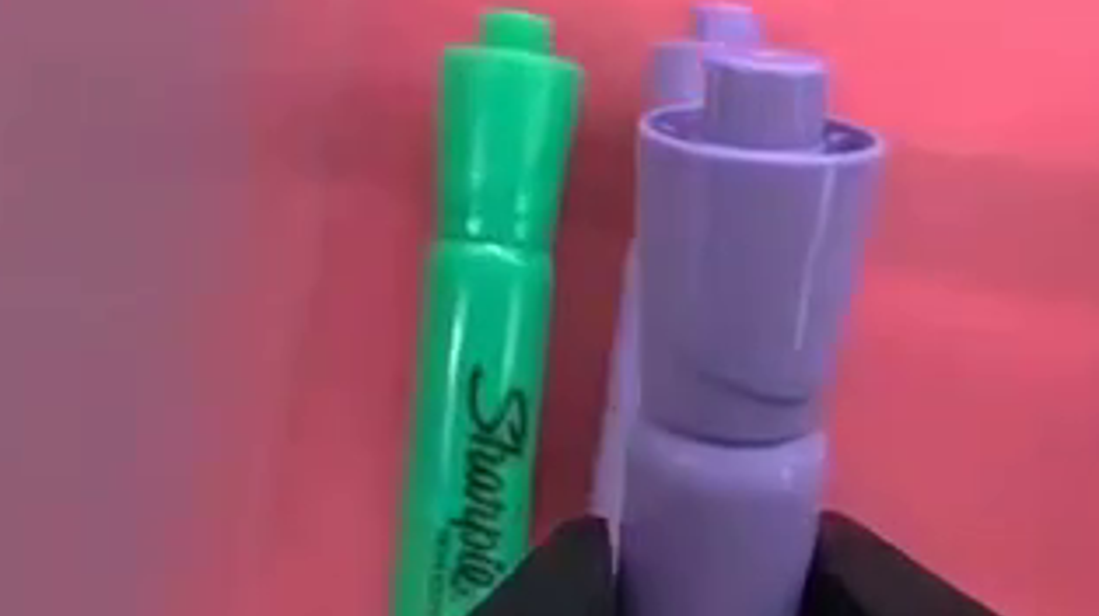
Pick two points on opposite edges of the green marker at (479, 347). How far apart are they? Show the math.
Physical span ≈ 1.7 cm
Endpoints: (416, 341), (548, 355)
Span in pixels = √((548 − 416)² + (355 − 341)²) = 133 px
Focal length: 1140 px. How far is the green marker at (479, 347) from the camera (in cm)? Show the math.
Distance = focal length × physical span ÷ span in pixels = 1140 × 1.7 ÷ 133 = 14.6 cm
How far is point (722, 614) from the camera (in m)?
0.092
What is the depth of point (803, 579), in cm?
9.5
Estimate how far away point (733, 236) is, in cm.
8.5
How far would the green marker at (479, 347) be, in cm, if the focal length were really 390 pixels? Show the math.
Distance = focal length × physical span ÷ span in pixels = 390 × 1.7 ÷ 133 = 5.0 cm
